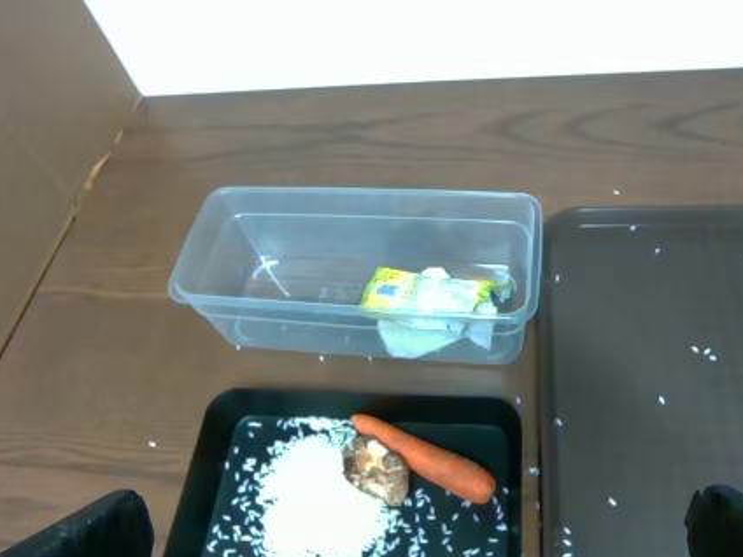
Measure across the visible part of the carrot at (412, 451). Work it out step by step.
True size ≈ 13.2 cm
Endpoints: (354, 423), (493, 492)
Apparent size = √((493 − 354)² + (492 − 423)²) = 155 px
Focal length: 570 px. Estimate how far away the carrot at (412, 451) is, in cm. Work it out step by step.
Depth = focal length × true size / apparent size = 570 × 13.2 / 155 = 48.5 cm
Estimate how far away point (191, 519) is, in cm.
46.4
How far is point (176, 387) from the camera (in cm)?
55.5
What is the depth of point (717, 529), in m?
0.088
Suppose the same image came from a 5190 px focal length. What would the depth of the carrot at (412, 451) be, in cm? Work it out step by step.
Depth = focal length × true size / apparent size = 5190 × 13.2 / 155 = 442.0 cm
